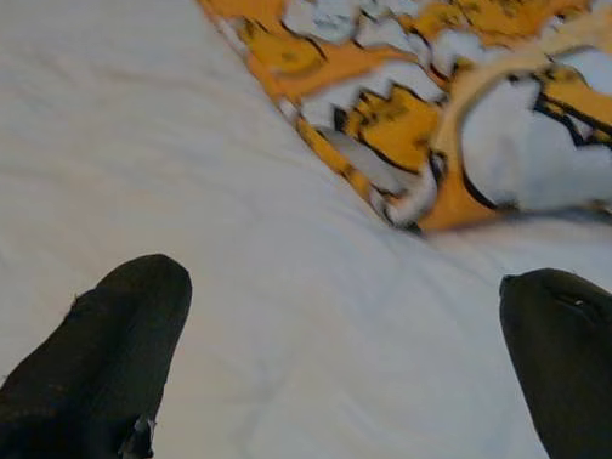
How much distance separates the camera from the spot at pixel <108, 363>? around 65 mm
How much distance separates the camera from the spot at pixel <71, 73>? around 591 mm
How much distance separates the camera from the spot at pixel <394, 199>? around 373 mm
